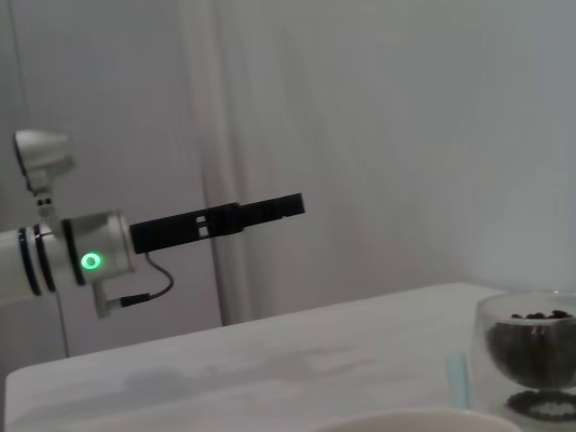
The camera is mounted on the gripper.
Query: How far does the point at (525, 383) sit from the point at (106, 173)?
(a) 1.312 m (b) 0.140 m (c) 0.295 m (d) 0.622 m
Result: a
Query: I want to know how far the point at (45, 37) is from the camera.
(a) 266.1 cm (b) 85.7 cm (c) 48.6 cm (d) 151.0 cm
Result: d
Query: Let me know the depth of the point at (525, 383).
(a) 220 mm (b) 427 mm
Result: b
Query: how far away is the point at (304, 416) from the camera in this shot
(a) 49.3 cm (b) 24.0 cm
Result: a
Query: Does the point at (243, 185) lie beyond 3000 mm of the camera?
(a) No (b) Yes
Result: a
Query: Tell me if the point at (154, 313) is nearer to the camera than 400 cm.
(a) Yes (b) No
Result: a
